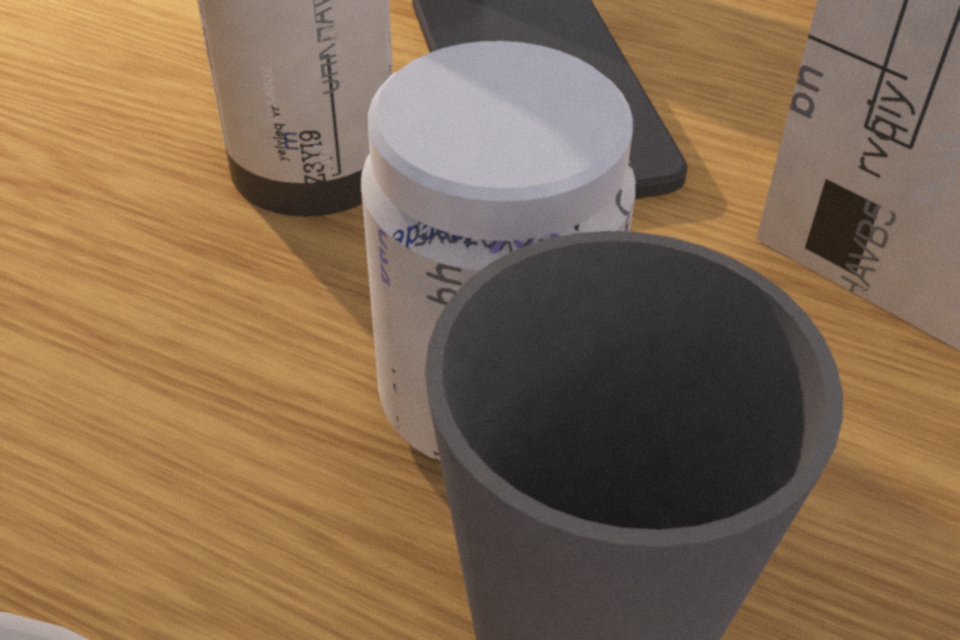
Tell me if the cup @ (624, 435) is nearer to the camera than 39 cm.
Yes

Depth reading at pixel (871, 535)? Use centimetres. A rough figure will do.
29

What distance separates pixel (785, 106) from the camera? Use centimetres. A rough figure will do.
43

Which one is farther, camera-wise: pixel (467, 428) or pixel (665, 159)?
pixel (665, 159)

